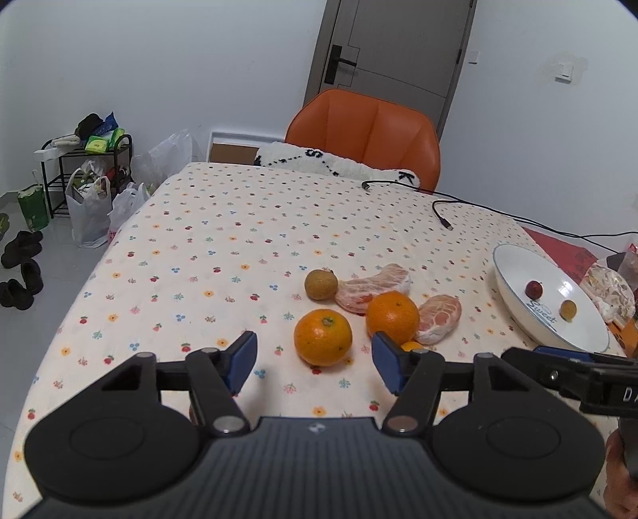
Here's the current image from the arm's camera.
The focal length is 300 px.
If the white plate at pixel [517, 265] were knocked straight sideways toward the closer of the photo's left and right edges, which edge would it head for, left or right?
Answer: Right.
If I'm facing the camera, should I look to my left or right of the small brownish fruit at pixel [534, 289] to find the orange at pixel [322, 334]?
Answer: Right.
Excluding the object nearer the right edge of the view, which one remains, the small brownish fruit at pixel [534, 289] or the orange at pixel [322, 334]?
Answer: The orange.
